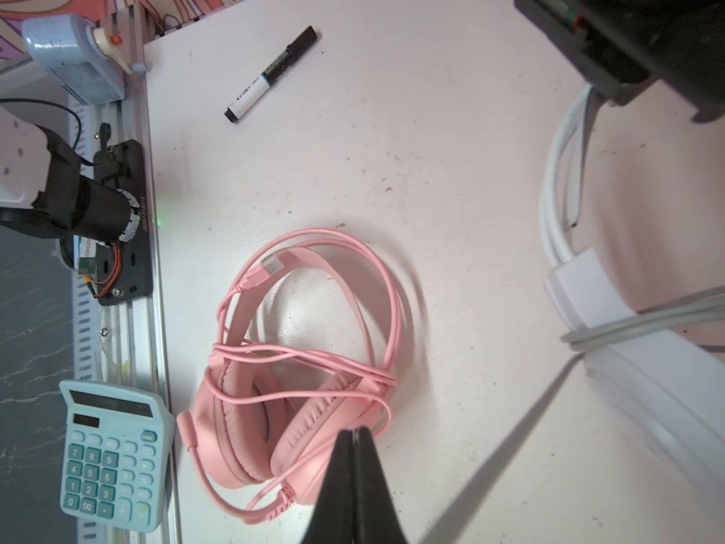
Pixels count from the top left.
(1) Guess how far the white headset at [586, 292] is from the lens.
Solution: ~15.1 centimeters
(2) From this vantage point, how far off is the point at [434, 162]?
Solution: ~33.2 centimeters
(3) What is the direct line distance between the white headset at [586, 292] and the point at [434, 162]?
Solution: ~22.0 centimeters
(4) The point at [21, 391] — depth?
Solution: ~37.9 centimeters
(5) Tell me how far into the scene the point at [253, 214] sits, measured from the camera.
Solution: ~36.1 centimeters
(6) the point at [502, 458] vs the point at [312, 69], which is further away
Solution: The point at [312, 69]
